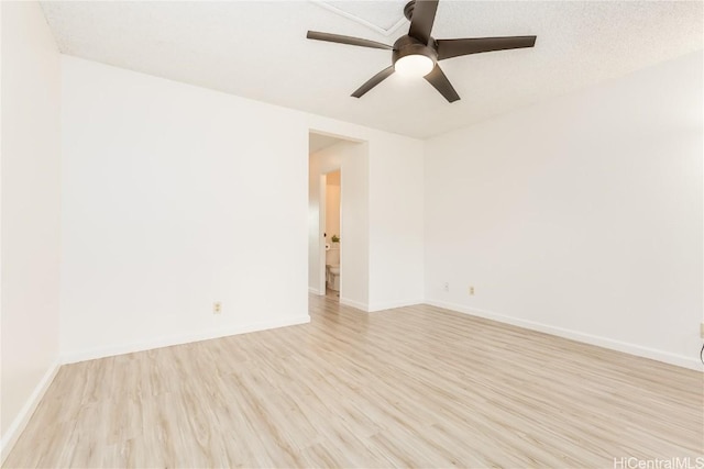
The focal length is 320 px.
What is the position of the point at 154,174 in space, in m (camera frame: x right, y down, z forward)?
(-1.79, -0.55, 2.93)

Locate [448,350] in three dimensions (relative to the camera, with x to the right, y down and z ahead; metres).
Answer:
(0.86, 1.04, 2.87)

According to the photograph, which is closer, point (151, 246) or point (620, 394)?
point (620, 394)

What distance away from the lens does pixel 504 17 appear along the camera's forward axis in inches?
82.6

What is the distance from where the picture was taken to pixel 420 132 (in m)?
4.55

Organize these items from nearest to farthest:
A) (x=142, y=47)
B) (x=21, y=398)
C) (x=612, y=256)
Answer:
(x=21, y=398) < (x=142, y=47) < (x=612, y=256)

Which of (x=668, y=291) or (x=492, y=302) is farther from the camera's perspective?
(x=492, y=302)

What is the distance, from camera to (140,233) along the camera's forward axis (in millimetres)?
2850

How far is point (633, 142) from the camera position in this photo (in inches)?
112

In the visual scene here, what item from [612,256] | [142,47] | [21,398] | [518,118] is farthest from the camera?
[518,118]

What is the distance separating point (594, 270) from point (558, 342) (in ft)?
2.51

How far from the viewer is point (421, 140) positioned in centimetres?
493

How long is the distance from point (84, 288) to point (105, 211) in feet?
2.12

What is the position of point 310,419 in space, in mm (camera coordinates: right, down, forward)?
(-229, 1028, 1791)

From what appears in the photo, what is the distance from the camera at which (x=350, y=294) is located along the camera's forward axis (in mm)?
4754

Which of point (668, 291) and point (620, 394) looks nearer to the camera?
point (620, 394)

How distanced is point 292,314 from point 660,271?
3465mm

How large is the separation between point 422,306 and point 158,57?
412 centimetres

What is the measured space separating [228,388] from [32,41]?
8.04ft

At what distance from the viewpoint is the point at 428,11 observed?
1.66 m

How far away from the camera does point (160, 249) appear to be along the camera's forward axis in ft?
9.64

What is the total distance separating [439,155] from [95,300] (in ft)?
14.1

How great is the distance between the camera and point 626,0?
6.45ft
